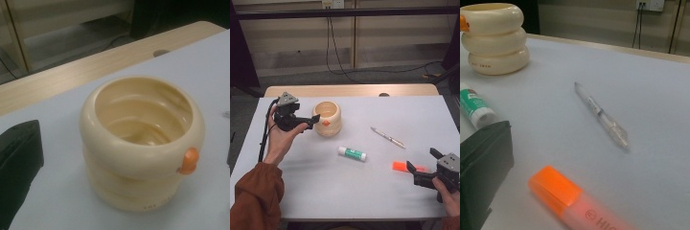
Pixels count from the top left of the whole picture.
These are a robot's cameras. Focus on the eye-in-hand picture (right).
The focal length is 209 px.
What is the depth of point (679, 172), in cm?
18.1
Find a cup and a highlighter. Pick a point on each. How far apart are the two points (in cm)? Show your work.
Cup: at (492, 38), depth ≈ 31.0 cm
Highlighter: at (578, 201), depth ≈ 14.3 cm
Offset across the image ≈ 22.1 cm
Depth offset = 31.0 - 14.3 = 16.7 cm
Total distance = √(offset across the image² + depth offset²) = √(22.1² + 16.7²) = 27.7 cm
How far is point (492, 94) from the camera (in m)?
0.295
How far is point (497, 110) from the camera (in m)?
0.263
